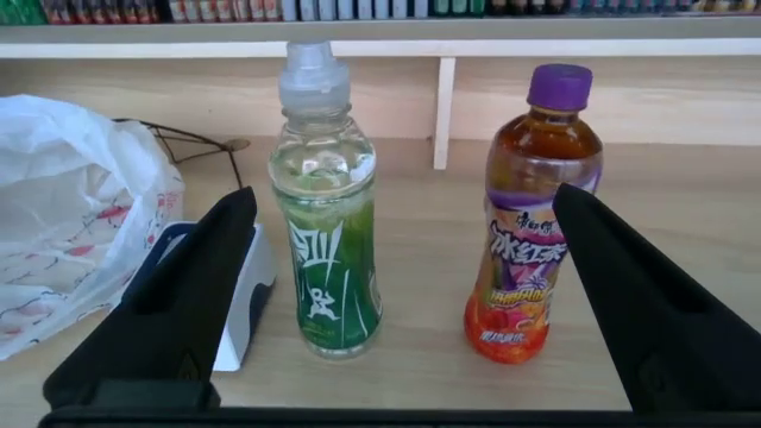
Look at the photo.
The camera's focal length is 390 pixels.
Depth to the green bottle located at (324, 238), please.
0.241 metres
How far does the tea bottle located at (535, 226) lie from the point of view of this shot?
0.219 metres
Tell me if the green bottle located at (324, 238) would slide into a 0.11 metres opening without touching the sides.
yes
